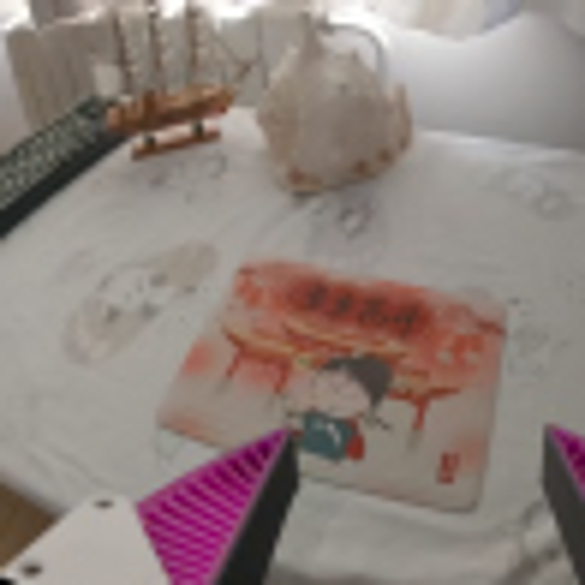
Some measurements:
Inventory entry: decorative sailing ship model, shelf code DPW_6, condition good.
Need depth of the cloth-covered desk at (116, 468) from the camera.
=> 39.2cm.
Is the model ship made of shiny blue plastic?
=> No, its hull looks brown and wooden.
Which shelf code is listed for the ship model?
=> DPW_6
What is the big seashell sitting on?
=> The white patterned cloth.
For this photo, is the reddish patterned mouse mat at (337, 367) or pixel (205, 194) closer to the camera?
=> The reddish patterned mouse mat at (337, 367).
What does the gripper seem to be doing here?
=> It seems to be reaching toward the illustrated mat on the table, perhaps to pick it up or move it.
